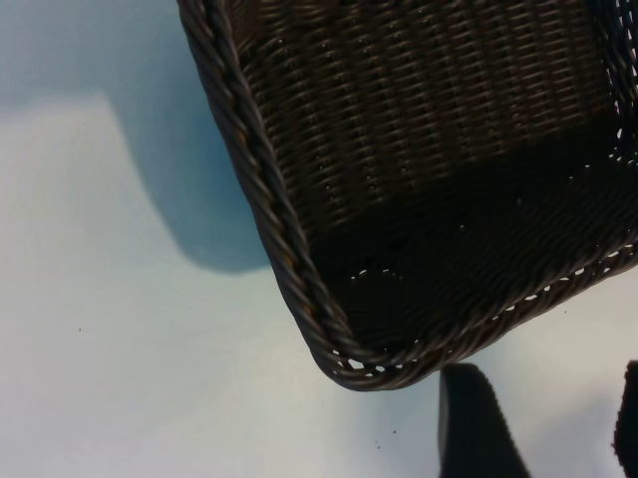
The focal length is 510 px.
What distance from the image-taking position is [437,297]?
188 mm

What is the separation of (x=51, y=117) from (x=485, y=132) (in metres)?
0.17

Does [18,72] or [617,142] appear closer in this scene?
[18,72]

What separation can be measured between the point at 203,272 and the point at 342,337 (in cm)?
6.7

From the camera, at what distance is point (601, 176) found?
0.24 m

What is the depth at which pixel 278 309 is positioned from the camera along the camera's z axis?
213mm

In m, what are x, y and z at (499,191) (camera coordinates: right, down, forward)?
(0.080, -0.016, 0.237)

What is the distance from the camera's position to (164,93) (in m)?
0.18

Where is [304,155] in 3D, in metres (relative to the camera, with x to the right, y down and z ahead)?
(-0.008, -0.027, 0.202)

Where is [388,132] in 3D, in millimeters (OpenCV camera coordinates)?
(26, -39, 215)

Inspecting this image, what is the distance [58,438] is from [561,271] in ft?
0.63

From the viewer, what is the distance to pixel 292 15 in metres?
0.19

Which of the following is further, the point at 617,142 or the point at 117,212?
the point at 617,142

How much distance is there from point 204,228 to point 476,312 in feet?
0.34

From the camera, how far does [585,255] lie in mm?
192

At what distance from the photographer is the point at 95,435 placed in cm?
19.1

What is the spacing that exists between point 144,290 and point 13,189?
0.05 m

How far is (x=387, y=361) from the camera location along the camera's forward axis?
16.3 cm

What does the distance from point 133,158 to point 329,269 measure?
8.6cm

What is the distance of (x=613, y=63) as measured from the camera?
0.816 ft
